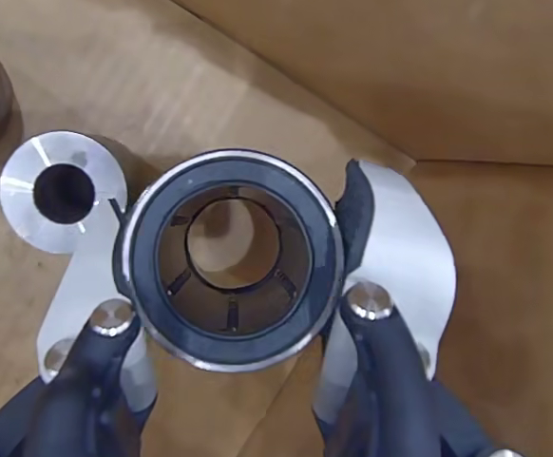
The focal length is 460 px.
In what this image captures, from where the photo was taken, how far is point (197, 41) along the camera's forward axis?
17.6 cm

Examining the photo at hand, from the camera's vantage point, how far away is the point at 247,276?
19.9 cm

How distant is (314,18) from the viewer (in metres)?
0.12

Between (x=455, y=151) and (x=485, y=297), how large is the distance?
0.06m

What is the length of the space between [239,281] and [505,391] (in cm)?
11.2

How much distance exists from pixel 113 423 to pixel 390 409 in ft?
0.15

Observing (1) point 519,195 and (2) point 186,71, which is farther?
(2) point 186,71

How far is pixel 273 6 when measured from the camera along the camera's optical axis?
13.0cm

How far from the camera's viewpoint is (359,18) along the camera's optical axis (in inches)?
4.34

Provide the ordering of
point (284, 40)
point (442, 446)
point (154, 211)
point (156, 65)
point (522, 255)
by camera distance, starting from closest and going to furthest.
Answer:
1. point (442, 446)
2. point (154, 211)
3. point (522, 255)
4. point (284, 40)
5. point (156, 65)

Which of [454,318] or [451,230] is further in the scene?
[451,230]

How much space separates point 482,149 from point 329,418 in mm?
105

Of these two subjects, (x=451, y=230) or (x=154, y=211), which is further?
(x=451, y=230)

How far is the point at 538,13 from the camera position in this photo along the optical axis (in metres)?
0.07

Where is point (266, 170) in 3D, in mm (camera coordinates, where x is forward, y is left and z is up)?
(101, 3, 13)

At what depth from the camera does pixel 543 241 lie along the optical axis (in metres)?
0.13

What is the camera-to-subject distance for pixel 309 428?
0.19 metres

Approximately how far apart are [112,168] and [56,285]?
7.8 cm

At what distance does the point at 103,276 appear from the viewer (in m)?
0.10

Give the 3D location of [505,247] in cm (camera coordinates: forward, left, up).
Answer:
(13.9, -6.8, -0.6)

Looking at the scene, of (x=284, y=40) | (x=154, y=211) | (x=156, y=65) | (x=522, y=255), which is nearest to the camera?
(x=154, y=211)

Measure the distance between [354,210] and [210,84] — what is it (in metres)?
0.11

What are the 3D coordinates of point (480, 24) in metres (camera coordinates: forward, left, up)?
(0.086, -0.039, 0.039)
